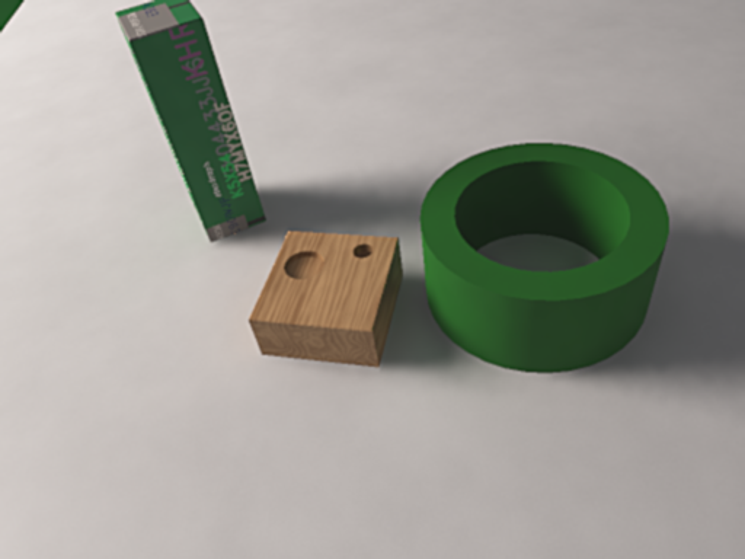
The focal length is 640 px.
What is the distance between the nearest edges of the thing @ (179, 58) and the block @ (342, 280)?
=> 4.7 cm.
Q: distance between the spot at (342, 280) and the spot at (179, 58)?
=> 12.9 cm.
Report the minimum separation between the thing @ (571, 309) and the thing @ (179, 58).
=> 10.6 cm.
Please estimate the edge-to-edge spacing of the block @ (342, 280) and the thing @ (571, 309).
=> 1.3 cm.
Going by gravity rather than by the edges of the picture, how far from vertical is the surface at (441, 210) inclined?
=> 90°.
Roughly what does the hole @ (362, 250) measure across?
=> 1.0 cm.
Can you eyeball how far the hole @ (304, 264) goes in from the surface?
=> 0.4 cm.
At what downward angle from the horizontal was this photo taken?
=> 45°.
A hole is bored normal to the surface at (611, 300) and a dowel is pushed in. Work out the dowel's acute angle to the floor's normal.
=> 90°.
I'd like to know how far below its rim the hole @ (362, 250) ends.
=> 0.5 cm.
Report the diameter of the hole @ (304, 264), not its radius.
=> 2.0 cm.
